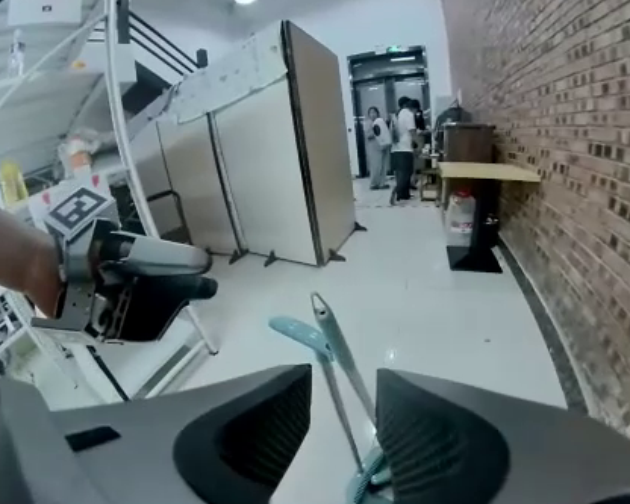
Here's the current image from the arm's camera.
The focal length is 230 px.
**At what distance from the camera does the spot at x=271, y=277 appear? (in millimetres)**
1800 millimetres

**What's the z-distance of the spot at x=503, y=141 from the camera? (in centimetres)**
141.9 centimetres

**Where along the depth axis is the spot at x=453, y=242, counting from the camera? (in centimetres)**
172.5 centimetres

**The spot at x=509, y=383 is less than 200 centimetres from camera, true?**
Yes

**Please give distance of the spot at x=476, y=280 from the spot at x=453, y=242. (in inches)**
20.7 inches

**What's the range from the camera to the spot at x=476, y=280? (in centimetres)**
128.9 centimetres

